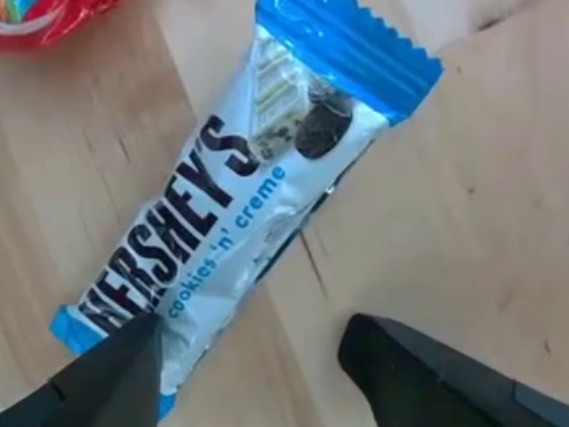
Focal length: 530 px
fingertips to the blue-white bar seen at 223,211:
0.035 m
